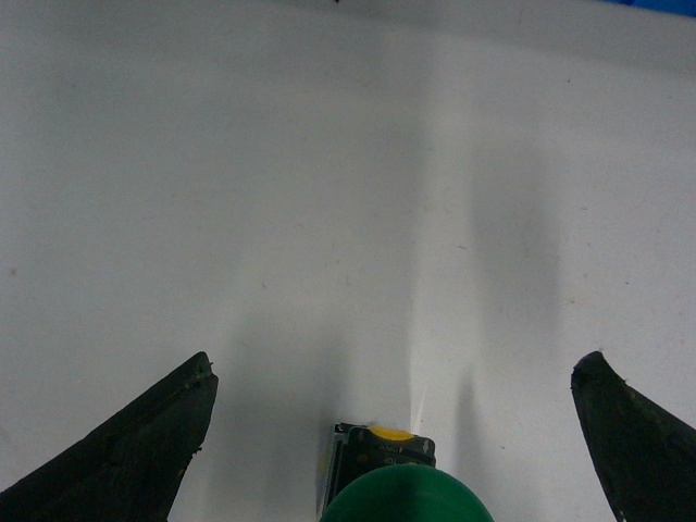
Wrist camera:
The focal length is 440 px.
To line the gripper up with the green button near (394,487), it should move 0.0 inches to the left and 0.4 inches down.
